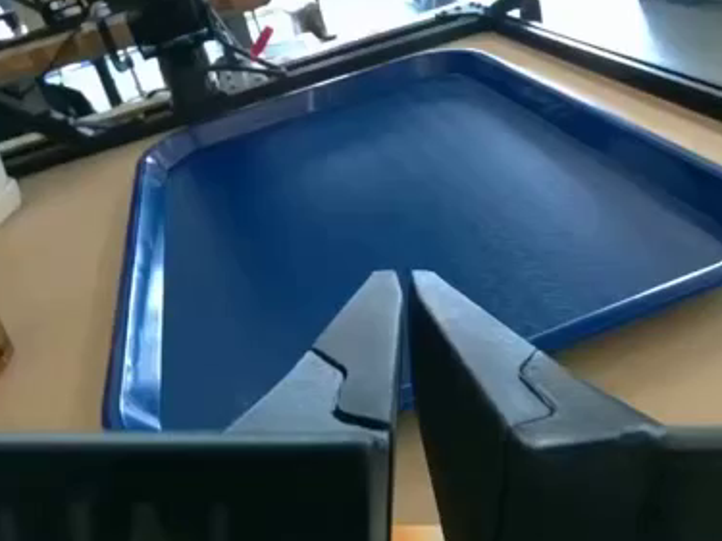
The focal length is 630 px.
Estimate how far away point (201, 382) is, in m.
0.336
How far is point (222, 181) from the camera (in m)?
0.567
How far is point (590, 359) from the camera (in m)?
0.290
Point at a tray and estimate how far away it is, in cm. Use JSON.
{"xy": [432, 164], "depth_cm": 49.9}
